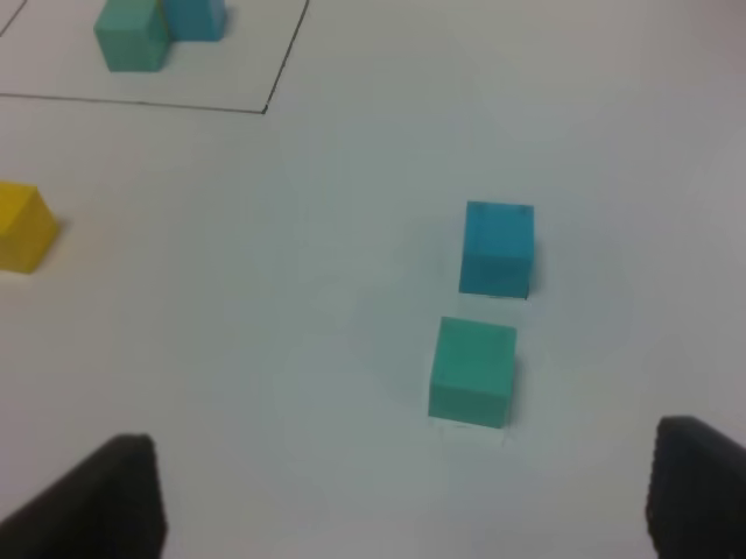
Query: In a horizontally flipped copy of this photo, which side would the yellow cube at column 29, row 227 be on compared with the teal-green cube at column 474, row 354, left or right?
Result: right
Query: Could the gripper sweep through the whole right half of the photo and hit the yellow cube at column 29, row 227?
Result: no
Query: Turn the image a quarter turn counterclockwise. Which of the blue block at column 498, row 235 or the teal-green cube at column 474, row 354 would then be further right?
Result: the teal-green cube
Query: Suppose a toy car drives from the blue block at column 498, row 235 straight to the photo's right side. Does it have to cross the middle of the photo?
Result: no
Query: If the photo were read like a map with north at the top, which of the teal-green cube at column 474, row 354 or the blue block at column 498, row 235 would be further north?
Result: the blue block
